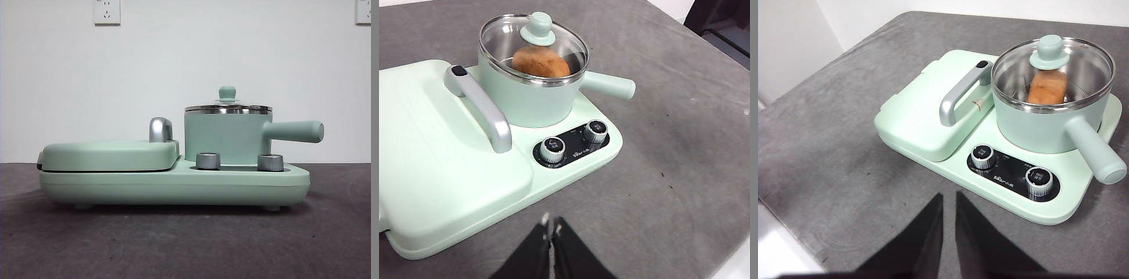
Q1. How far does the spot at (525, 209) lie from the point of view of this shot?
1. 45.4 cm
2. 18.0 cm
3. 11.4 cm
4. 28.6 cm
A1. 1.

Q2. How far does the potato near (540, 61) lie from the point of view of this shot?
1. 23.1 cm
2. 11.6 cm
3. 45.8 cm
A2. 3.

Q3. How far does the spot at (563, 48) lie from the point of view of this shot?
1. 48.7 cm
2. 24.7 cm
3. 34.7 cm
A3. 1.

Q4. How far does the spot at (542, 93) lie from the point of view of this shot?
1. 24.0 cm
2. 13.2 cm
3. 78.6 cm
4. 43.4 cm
A4. 4.

Q5. How far does the spot at (579, 8) lie from the point of view of this shot?
1. 90.6 cm
2. 48.8 cm
A5. 1.

Q6. How far does the spot at (413, 75) lie from the point of view of this shot?
1. 45.0 cm
2. 29.6 cm
A6. 1.

Q7. Judge whether the spot at (565, 185) lies more than 80 cm away from the camera.
1. Yes
2. No
A7. 2.

Q8. What is the distance between the camera and the spot at (480, 130)?
1. 24.3 cm
2. 41.1 cm
3. 69.5 cm
A8. 2.

